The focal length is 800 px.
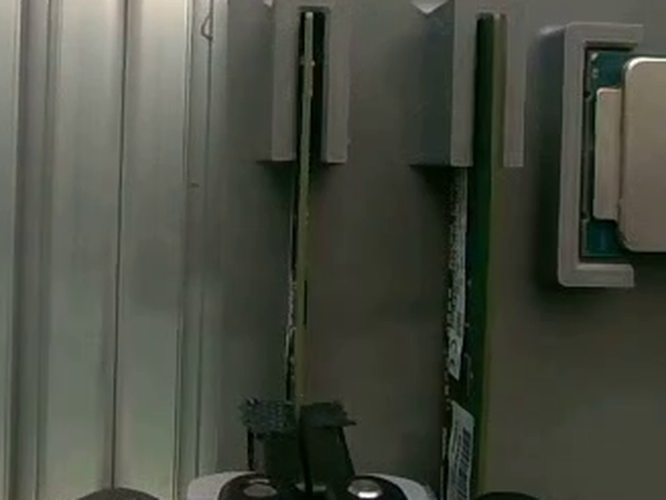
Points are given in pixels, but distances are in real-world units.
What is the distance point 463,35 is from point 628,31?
0.139ft

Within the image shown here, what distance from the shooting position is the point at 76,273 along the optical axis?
7.25 inches

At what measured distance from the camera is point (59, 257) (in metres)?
0.183

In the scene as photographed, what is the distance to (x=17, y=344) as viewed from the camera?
0.605 ft

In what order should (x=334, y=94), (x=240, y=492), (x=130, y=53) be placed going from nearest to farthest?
(x=240, y=492)
(x=334, y=94)
(x=130, y=53)

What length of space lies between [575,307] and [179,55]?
0.110m

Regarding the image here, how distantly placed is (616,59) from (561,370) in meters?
0.073

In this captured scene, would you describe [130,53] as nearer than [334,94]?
No

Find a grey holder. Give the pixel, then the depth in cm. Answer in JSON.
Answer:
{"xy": [386, 350], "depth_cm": 18.8}

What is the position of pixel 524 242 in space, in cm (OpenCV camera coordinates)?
(4.4, -0.2, 19.1)

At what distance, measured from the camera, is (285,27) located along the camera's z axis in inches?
6.27

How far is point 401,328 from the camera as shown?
0.618 ft

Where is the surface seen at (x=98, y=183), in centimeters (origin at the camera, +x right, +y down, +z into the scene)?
(-5.5, -1.5, 18.3)

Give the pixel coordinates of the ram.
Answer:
(305, 188)

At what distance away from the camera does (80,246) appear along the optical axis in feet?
0.603

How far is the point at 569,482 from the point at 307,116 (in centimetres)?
10.9

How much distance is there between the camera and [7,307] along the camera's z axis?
0.182 meters

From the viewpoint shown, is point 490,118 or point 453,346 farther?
point 453,346

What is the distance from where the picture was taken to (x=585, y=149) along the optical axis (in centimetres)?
18.1
